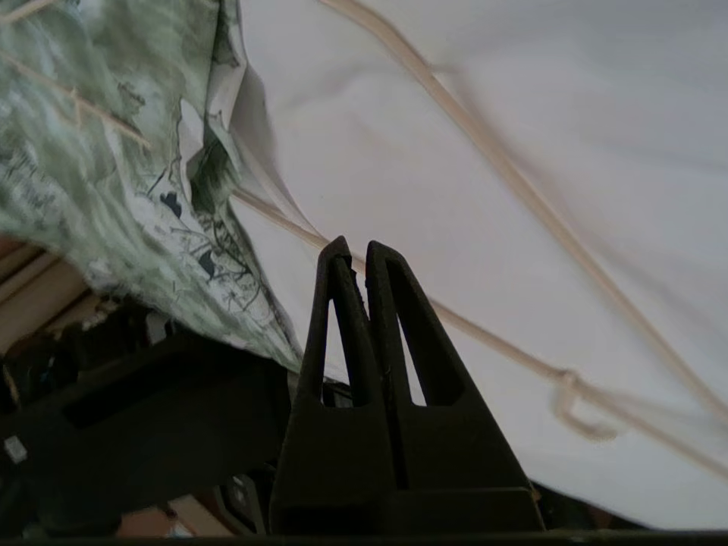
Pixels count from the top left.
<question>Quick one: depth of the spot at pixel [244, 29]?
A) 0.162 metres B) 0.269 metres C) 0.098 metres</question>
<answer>A</answer>
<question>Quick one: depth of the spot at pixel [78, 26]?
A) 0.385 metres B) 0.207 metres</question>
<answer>B</answer>
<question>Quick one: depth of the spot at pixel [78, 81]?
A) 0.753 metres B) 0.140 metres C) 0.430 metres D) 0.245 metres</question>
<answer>D</answer>
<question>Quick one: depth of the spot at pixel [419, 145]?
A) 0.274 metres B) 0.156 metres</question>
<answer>B</answer>
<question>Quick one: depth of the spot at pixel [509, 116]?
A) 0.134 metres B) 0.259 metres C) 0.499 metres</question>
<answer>A</answer>
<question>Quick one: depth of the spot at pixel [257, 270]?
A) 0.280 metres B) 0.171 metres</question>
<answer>A</answer>
